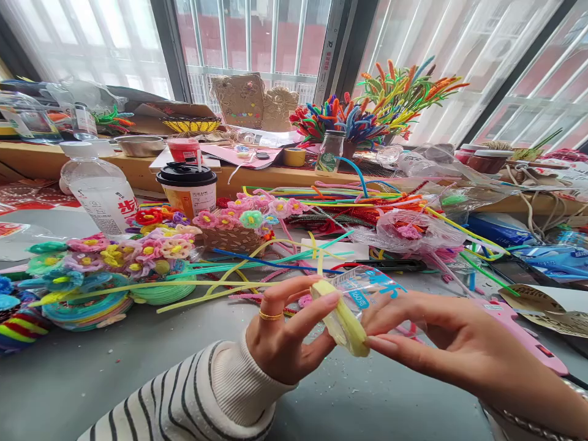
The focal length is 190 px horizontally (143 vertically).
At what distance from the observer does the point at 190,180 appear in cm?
29.5

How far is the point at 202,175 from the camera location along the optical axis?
0.305 metres

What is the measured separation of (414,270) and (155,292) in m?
0.414

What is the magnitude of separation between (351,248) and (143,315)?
1.143 feet

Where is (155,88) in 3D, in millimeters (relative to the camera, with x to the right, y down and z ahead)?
(-632, -801, 861)

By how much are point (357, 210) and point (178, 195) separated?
33.8 cm

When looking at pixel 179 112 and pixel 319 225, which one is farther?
pixel 179 112

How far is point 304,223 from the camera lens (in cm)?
48.7

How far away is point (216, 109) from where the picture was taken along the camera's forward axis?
0.903m

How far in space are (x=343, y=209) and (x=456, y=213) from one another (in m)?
0.283

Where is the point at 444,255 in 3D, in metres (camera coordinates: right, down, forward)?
(0.288, 0.088, 0.376)

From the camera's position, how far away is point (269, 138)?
2.417 feet

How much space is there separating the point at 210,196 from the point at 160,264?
0.533 ft

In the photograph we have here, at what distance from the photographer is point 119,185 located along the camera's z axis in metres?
0.273

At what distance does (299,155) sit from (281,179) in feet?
0.400

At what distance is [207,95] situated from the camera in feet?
2.914

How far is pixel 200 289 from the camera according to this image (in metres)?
0.286

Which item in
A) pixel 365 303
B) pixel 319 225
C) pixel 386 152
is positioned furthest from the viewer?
pixel 386 152

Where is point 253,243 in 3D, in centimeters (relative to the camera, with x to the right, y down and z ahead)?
(-6.9, 5.4, 33.7)

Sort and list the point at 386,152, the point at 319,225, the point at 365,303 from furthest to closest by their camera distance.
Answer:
the point at 386,152, the point at 319,225, the point at 365,303

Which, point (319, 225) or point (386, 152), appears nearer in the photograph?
point (319, 225)

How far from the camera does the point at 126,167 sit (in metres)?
0.561
